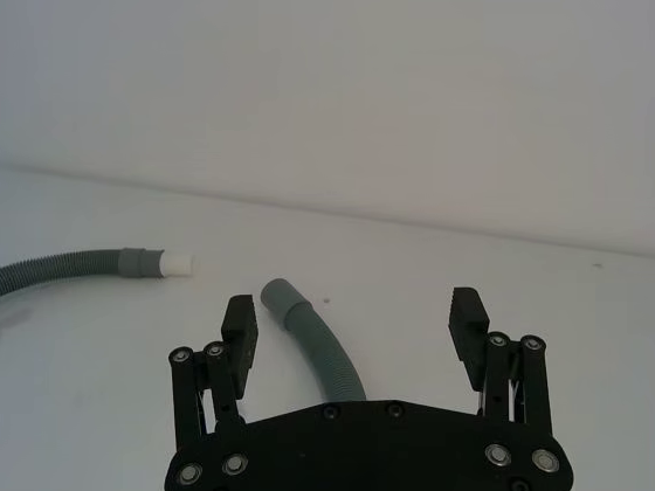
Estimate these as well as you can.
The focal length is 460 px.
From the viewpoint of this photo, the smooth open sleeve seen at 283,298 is 328 mm away.
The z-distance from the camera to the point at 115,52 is 493 mm.
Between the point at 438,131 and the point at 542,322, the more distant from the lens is the point at 438,131.
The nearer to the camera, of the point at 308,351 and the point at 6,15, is the point at 308,351.
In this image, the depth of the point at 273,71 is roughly 461 mm.
